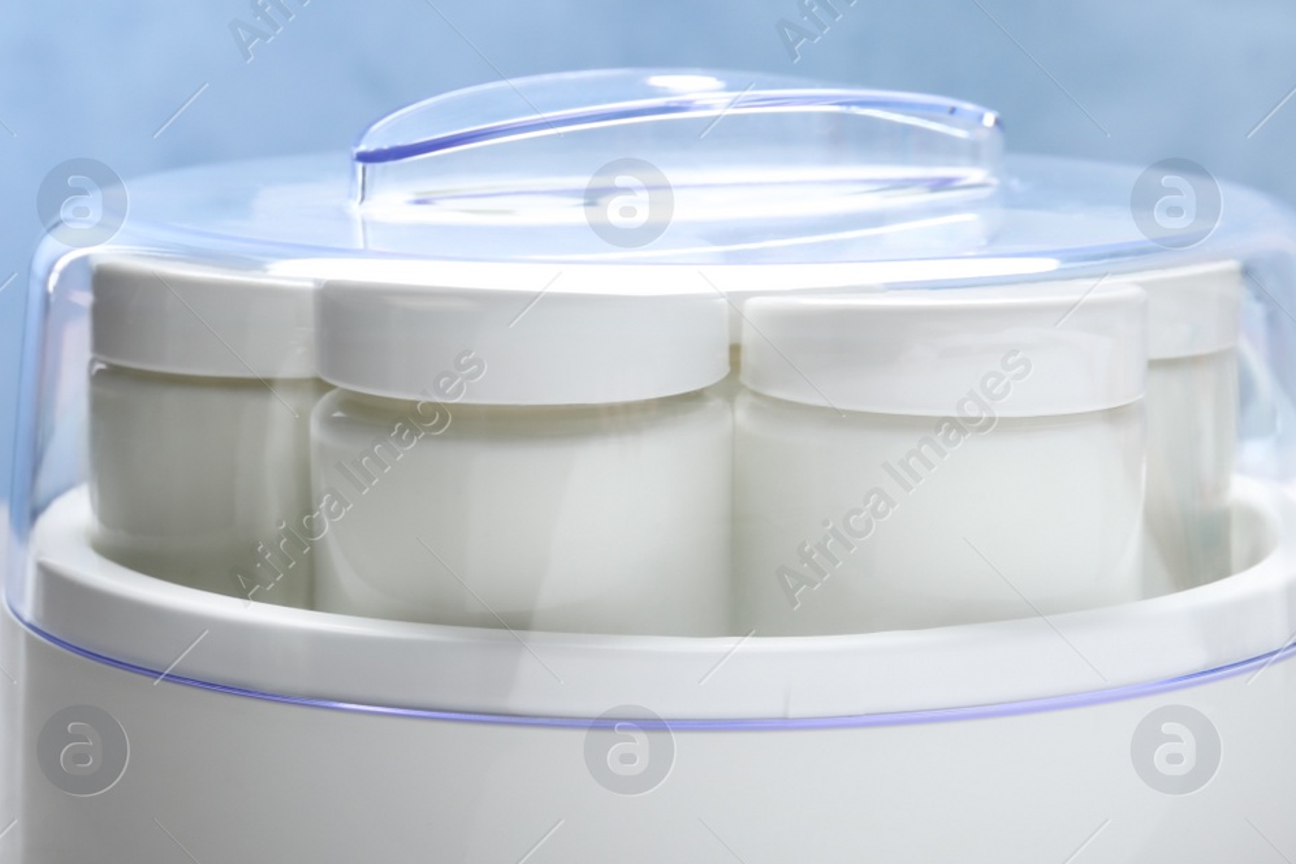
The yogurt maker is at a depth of 54.2cm.
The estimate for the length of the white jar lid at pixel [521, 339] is 6.8cm.
